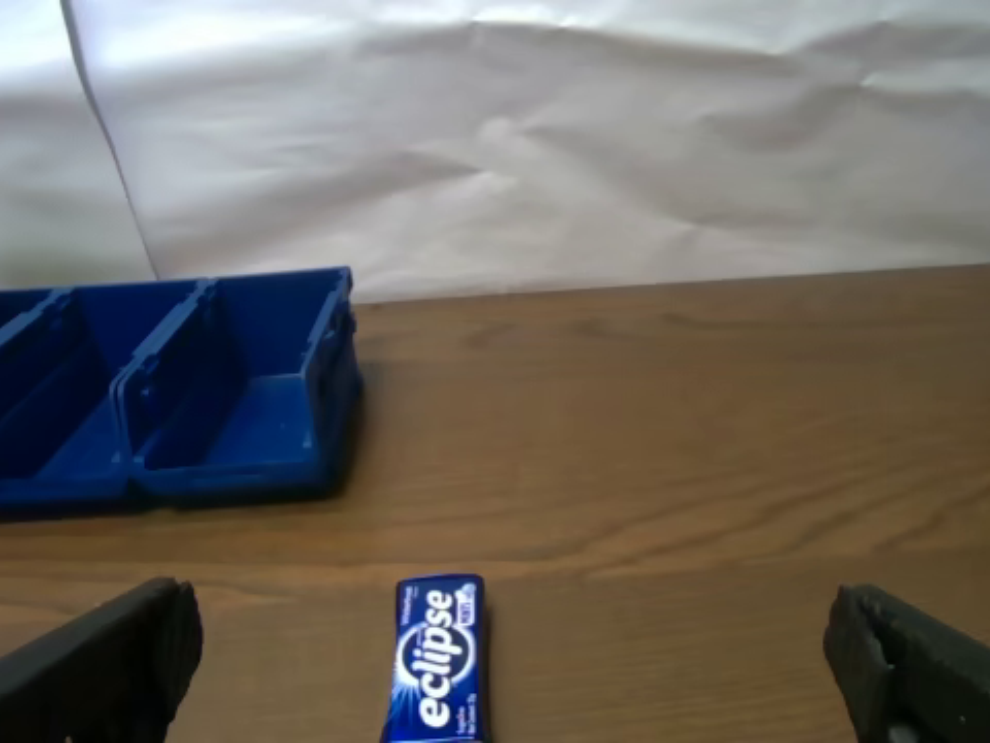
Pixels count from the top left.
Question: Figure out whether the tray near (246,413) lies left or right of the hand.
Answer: Left.

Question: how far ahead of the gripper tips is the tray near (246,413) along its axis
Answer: 10.9 in.

